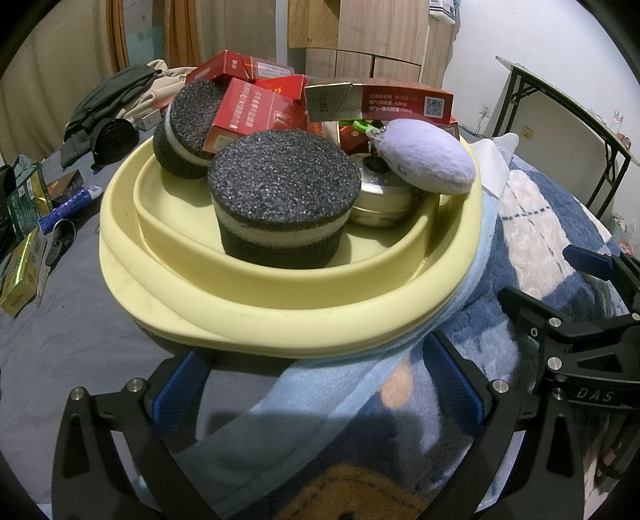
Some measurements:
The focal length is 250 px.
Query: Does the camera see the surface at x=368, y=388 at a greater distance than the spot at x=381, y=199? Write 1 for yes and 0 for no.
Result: 0
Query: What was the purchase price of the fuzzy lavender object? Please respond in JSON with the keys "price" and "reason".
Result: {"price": null, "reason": "The price cannot be determined from the photo."}
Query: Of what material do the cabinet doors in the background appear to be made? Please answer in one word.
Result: Wood
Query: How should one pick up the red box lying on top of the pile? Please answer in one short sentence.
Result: Grip it gently by its opposite sides and lift it straight up, so that the items beneath it are not disturbed.
